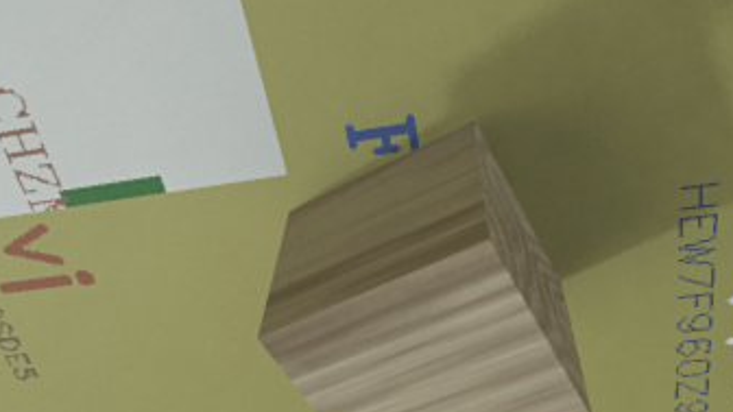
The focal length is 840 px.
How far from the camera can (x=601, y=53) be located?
0.132 meters

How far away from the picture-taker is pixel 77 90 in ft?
0.456

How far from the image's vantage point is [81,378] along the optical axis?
0.172m

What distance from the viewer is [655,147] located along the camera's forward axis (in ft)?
0.457

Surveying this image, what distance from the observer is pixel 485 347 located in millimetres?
116

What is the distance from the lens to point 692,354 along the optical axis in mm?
160

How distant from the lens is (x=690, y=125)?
0.137 meters

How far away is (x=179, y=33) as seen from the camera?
0.438 ft

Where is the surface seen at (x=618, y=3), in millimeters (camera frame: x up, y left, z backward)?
(29, -37, -128)

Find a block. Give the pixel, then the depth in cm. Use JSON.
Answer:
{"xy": [424, 314], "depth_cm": 11.4}
